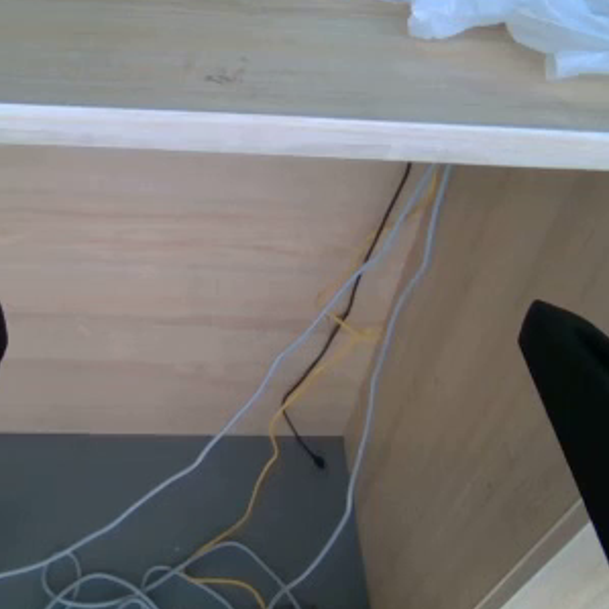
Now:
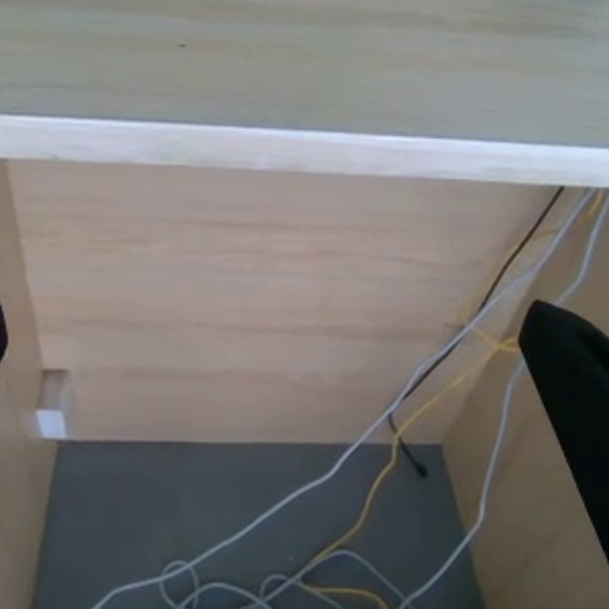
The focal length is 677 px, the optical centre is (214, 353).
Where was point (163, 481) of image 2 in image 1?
[55, 472]
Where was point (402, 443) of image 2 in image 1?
[295, 434]
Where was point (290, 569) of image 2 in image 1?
[174, 560]
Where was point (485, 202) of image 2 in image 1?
[333, 189]
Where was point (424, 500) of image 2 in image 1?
[318, 491]
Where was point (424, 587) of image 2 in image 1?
[301, 577]
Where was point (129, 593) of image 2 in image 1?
[8, 583]
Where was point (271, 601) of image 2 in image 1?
[151, 592]
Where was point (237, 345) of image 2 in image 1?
[113, 335]
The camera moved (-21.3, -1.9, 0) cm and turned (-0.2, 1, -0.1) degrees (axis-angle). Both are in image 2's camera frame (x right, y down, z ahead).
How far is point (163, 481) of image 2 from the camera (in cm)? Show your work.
Match in image 1: (55, 472)
Lens distortion: small
Corrected for the turn = (55, 472) rotated by (0.2, -1, 0.1) degrees = (42, 470)
Disparity in x = 42 − 163 = -121 px
Pixels from centre = 42 − 214 = -172 px
Depth = (focal length × move right − pixels from centre × move ahead) ÷ disparity = (677 × (-21.3) − (-172) × 0) ÷ (-121) = (-14420.1 − 0) ÷ (-121) = -14420.1 ÷ (-121) = 119.2 cm
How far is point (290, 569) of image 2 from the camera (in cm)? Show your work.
Match in image 1: (174, 560)
Lens distortion: small
Corrected for the turn = (174, 560) rotated by (0.2, -1, 0.1) degrees = (162, 558)
Disparity in x = 162 − 290 = -128 px
Pixels from centre = 162 − 214 = -52 px
Depth = (focal length × move right − pixels from centre × move ahead) ÷ disparity = (677 × (-21.3) − (-52) × 0) ÷ (-128) = (-14420.1 − 0) ÷ (-128) = -14420.1 ÷ (-128) = 112.7 cm
